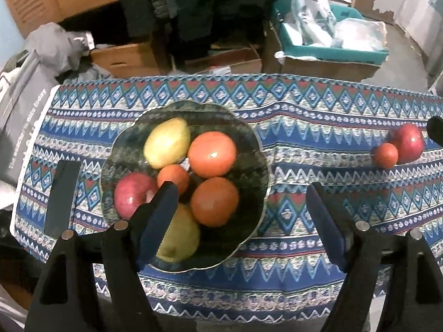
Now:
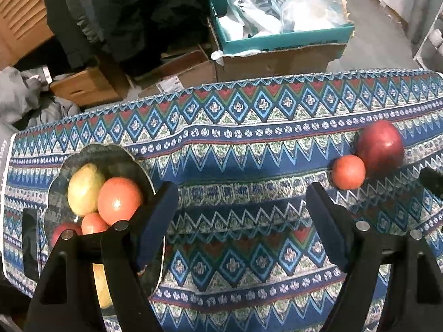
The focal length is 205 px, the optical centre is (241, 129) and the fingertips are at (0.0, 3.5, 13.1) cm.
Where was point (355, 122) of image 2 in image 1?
[388, 124]
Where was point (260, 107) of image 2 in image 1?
[327, 99]
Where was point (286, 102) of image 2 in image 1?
[345, 99]
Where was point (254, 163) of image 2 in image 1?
[323, 138]
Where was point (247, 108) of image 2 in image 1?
[318, 98]
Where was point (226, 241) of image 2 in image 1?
[306, 193]
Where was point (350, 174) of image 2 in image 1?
[389, 155]
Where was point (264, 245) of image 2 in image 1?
[331, 200]
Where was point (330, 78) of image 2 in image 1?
[374, 88]
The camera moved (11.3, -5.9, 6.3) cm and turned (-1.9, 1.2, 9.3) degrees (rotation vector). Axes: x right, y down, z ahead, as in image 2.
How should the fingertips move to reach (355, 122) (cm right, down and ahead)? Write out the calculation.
Same point in image 1: (388, 124)
Lens distortion: too large to triangulate
Depth by eye ≈ 28.5 cm
Right of the camera ≈ 17.8 cm
Down from the camera ≈ -1.0 cm
From the fingertips = (right, down, depth) − fingertips = (17.8, -1.0, 28.5) − (0.0, 3.5, 13.1) = (17.8, -4.5, 15.4) cm
Is that point where the fingertips would close? no
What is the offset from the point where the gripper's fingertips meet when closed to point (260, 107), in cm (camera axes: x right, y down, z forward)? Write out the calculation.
Same point in image 1: (327, 99)
Lens distortion: too large to triangulate
Depth by eye ≈ 29.0 cm
Right of the camera = (x − centre x) × depth ÷ focal length = (260 − 241) × 29.0 ÷ 205 = 2.7 cm
Down from the camera = (y − centre y) × depth ÷ focal length = (107 − 129) × 29.0 ÷ 205 = -3.1 cm
From the fingertips = (right, down, depth) − fingertips = (2.7, -3.1, 29.0) − (0.0, 3.5, 13.1) = (2.7, -6.6, 15.9) cm
Is that point where the fingertips would close? no
